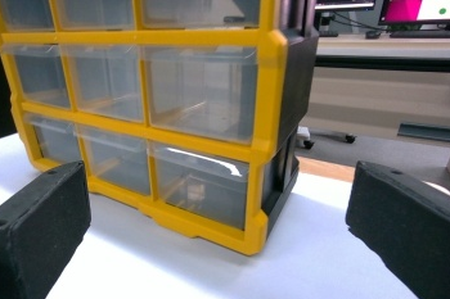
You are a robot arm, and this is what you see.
**Is the breadth of the box at column 201, row 78 smaller than 5 cm? Return a boolean.**
false

**What distance separates the box at column 201, row 78 from the camera? Answer in centimetres.**
24.3

